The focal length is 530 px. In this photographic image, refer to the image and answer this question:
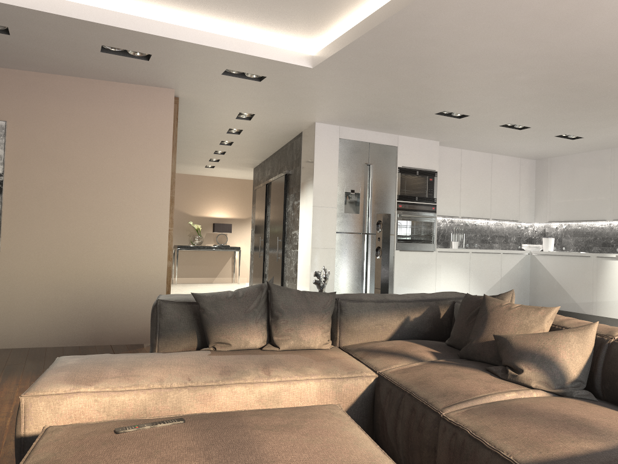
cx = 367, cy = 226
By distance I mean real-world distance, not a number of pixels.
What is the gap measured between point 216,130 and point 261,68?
113 inches

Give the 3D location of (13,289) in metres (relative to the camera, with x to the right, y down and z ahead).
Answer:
(-3.16, 0.56, 4.75)

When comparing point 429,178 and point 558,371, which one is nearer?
point 558,371

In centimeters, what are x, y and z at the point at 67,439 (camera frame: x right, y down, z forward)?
(-92, 65, 163)

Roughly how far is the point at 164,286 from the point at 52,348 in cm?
108

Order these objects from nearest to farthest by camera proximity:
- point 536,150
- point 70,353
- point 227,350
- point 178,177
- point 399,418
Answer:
point 399,418 < point 227,350 < point 70,353 < point 536,150 < point 178,177

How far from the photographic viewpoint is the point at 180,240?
12106 mm

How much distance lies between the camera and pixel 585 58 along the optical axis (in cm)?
406

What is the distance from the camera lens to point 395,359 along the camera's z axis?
9.34 feet

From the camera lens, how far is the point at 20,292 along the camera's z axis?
4.77m

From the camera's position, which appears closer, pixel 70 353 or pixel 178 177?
pixel 70 353

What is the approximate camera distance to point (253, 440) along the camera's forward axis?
1.56 meters

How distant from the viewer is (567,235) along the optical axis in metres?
8.54

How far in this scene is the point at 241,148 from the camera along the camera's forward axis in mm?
8586

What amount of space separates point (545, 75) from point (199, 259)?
383 inches

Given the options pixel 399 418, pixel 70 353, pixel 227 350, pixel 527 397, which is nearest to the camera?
pixel 527 397

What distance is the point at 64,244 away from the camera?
490 centimetres

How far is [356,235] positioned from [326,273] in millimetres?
2684

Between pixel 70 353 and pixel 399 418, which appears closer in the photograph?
pixel 399 418

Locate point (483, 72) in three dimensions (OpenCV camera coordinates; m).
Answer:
(0.97, -1.30, 4.46)

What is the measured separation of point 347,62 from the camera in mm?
4323

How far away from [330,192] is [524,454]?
5.17 m

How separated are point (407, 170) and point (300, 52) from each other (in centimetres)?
295
